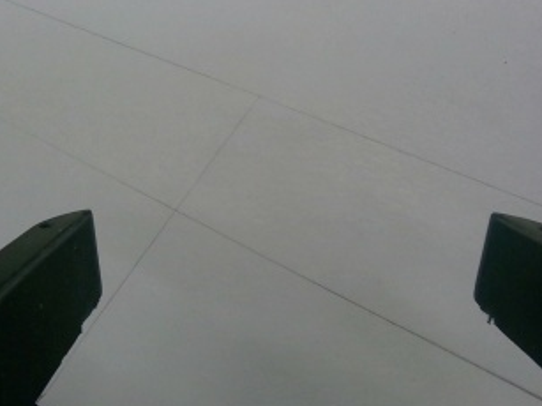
lens-to-pixel [22, 346] distance	2 inches
lens-to-pixel [339, 396] distance	7 inches
distance from camera to pixel [136, 135]	9 inches
nearest pick (pixel [535, 383], pixel [323, 32])	pixel [535, 383]
pixel [336, 343] z-depth	7 inches
pixel [514, 117] z distance from camera	9 inches
estimated 3D distance, pixel [323, 32] to pixel [336, 343]	8 inches
distance pixel [535, 383] to pixel [339, 396]	3 inches
